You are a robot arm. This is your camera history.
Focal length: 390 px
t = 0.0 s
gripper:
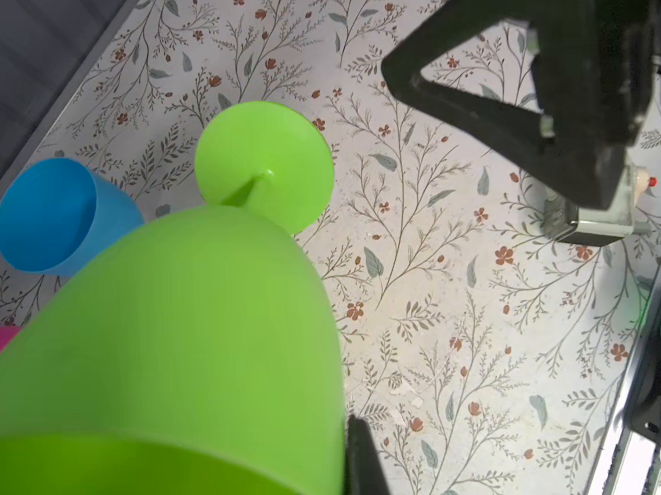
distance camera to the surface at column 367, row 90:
46 centimetres
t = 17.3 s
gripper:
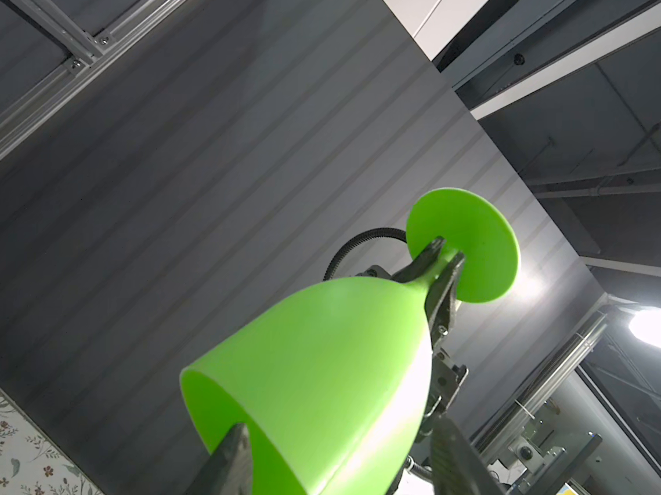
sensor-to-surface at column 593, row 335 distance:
82 centimetres
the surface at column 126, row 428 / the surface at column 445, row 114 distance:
82 centimetres
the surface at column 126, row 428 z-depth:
74 centimetres
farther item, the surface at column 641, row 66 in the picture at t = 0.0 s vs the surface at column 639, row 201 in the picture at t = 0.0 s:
The surface at column 639, row 201 in the picture at t = 0.0 s
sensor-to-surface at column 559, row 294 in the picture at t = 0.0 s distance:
39 centimetres
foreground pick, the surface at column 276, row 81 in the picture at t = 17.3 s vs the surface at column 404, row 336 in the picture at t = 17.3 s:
The surface at column 404, row 336 in the picture at t = 17.3 s
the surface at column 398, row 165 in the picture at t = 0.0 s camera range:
44 centimetres
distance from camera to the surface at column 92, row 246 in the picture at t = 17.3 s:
71 centimetres
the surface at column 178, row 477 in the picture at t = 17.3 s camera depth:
76 centimetres
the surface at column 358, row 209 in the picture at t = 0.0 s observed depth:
43 centimetres
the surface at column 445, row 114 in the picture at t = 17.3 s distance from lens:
77 centimetres
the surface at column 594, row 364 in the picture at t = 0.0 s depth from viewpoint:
37 centimetres
